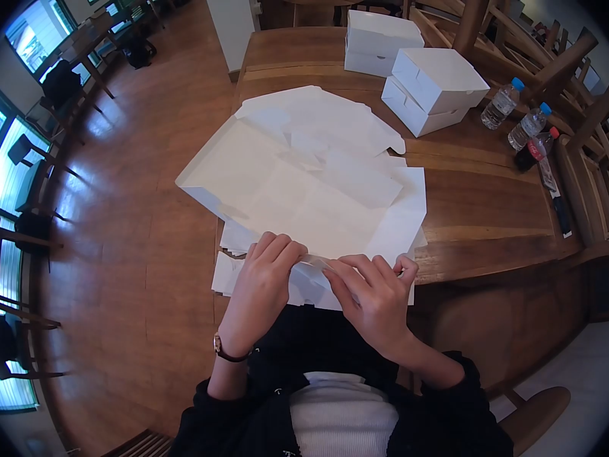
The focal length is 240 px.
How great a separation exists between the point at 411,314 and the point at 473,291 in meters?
0.331

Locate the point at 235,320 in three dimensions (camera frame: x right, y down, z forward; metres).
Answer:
(-0.078, 0.103, 0.241)

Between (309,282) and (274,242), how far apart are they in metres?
0.101

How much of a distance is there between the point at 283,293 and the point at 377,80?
527 mm

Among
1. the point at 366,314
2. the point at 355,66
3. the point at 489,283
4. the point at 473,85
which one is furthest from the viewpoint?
the point at 489,283

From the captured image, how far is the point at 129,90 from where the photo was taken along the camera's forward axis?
1707 mm

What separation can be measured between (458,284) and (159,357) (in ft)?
4.810

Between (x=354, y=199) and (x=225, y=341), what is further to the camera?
(x=354, y=199)

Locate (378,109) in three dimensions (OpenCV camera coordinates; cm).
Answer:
(15.6, -24.9, 42.9)

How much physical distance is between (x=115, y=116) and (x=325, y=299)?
266.2 centimetres

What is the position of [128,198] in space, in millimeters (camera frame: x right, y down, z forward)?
(-1174, -206, 1239)

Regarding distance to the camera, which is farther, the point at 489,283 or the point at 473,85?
the point at 489,283

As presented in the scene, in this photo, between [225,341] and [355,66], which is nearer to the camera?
[225,341]

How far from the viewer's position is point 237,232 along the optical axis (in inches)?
13.84

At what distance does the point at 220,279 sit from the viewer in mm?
332

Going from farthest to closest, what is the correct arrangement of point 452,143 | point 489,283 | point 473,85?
point 489,283 > point 452,143 > point 473,85

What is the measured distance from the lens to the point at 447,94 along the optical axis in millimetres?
298

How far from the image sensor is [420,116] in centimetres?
36.6

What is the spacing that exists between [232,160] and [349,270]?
261 millimetres

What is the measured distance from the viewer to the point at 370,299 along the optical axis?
228 mm

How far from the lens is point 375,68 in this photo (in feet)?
1.476

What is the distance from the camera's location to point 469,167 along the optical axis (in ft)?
1.277

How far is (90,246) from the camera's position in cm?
114.0
